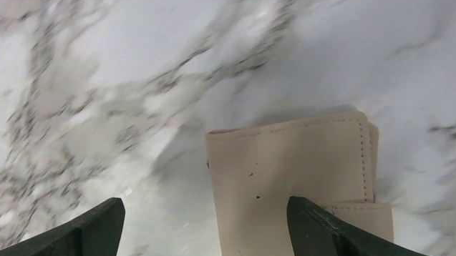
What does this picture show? Two dark gripper fingers are close to a beige stitched item, which looks like a wallet or card holder, on a white and grey marbled surface.
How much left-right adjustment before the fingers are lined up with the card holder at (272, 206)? Right: 3.2 cm.
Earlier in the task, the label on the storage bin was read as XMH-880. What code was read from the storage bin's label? XMH-880
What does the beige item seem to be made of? Leather or imitation leather
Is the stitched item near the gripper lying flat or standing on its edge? It is lying flat on the surface.
